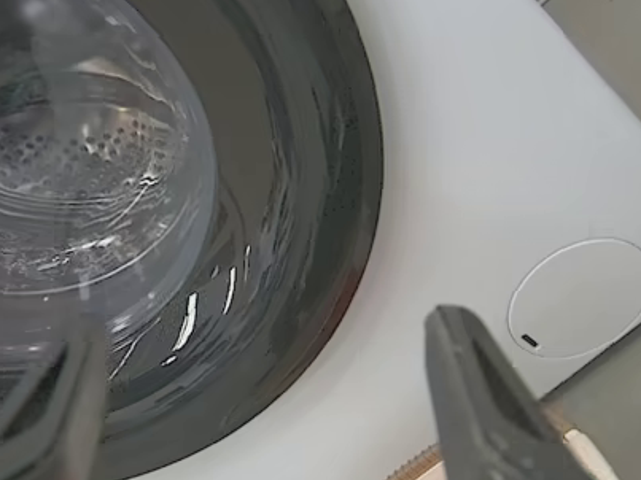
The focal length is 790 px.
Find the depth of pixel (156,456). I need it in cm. 57.0 cm
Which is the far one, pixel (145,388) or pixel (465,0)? Pixel (145,388)
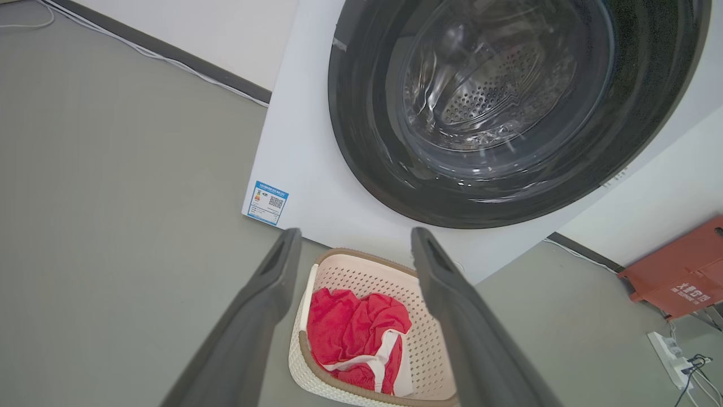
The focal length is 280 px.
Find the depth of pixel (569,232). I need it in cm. 114.4 cm
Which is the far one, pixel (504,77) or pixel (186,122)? Pixel (186,122)
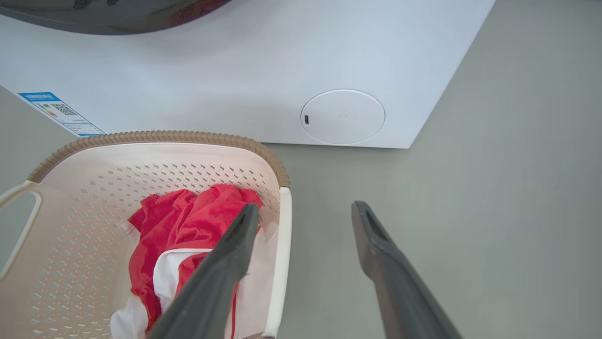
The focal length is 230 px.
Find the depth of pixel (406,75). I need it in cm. 23.0 cm
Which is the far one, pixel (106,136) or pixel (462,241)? Pixel (462,241)
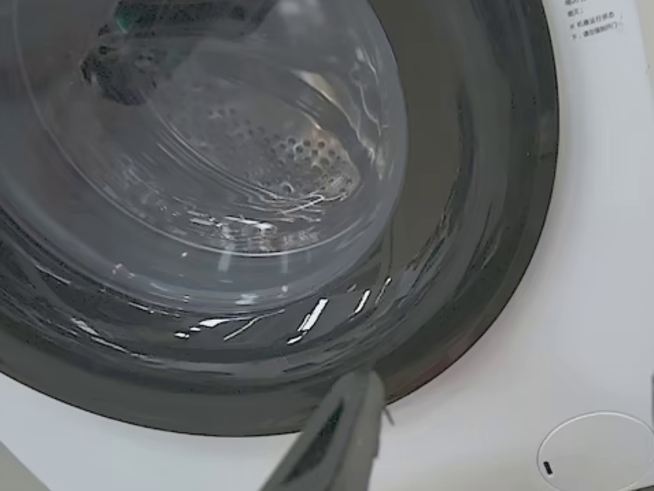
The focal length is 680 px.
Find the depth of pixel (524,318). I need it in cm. 49.7 cm
